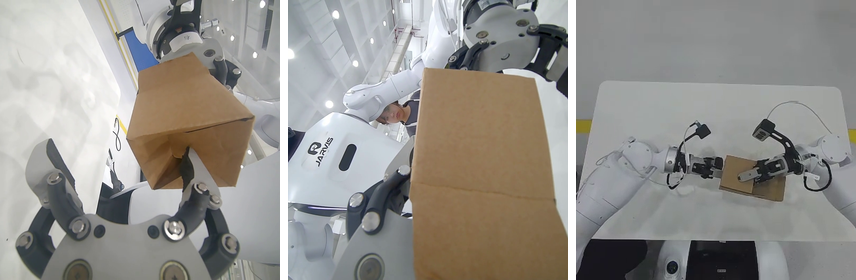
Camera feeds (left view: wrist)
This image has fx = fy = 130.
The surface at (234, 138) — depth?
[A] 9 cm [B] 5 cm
A
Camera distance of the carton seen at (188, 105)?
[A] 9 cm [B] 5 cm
A
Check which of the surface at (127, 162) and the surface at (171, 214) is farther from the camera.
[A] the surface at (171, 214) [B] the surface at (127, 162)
B
